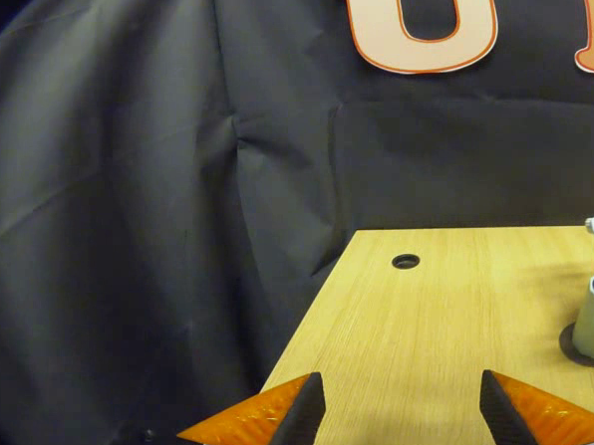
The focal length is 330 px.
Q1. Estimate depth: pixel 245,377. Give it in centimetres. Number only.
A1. 78.7

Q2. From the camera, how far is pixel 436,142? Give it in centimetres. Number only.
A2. 58.5

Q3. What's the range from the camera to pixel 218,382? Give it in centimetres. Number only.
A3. 72.4

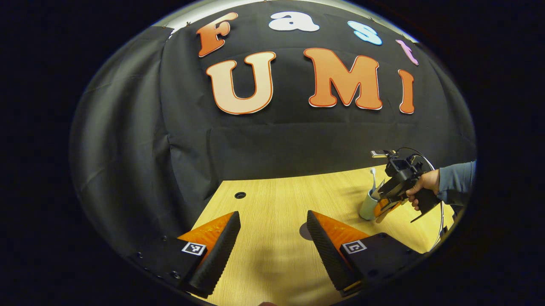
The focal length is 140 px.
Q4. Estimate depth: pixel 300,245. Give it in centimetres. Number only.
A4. 32.8

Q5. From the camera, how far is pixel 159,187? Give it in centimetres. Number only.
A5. 48.7

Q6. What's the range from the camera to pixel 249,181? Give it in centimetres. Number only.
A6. 74.3

